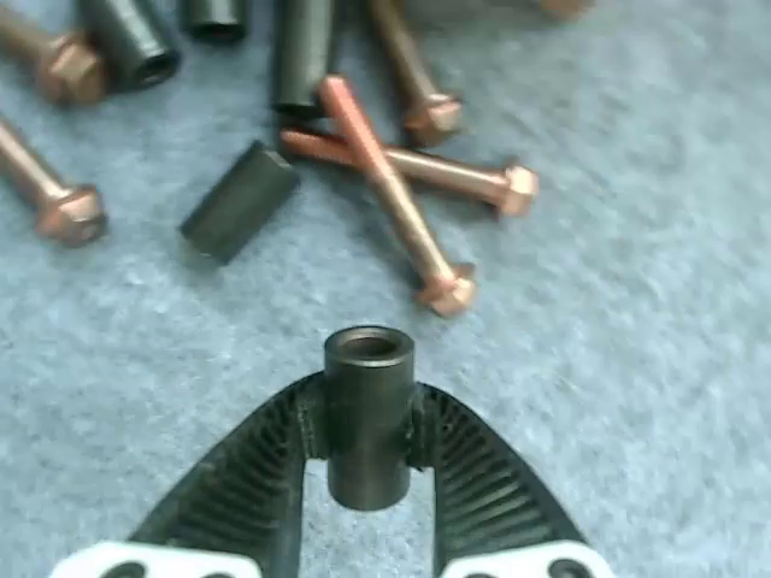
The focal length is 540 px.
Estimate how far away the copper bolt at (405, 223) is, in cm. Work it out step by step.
Real span: about 7.1 cm
Endpoints: (320, 98), (463, 309)
Span in the image = sqrt((463 - 320)^2 + (309 - 98)^2) = 255 px
Distance = focal length * real span / span in the image = 540 * 7.1 / 255 = 15.0 cm
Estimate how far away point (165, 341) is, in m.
0.167
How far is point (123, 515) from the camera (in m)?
0.171
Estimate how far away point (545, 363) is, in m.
0.174
